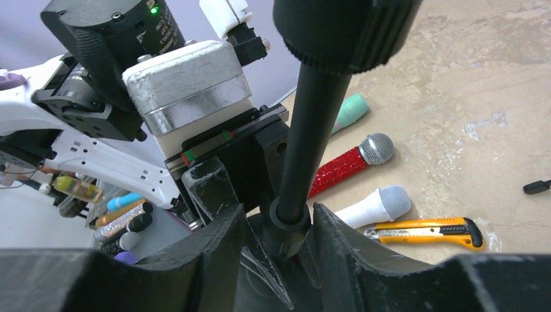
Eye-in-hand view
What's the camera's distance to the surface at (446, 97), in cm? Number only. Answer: 45.5
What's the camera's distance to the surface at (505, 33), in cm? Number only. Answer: 44.6
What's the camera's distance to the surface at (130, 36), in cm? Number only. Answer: 15.4
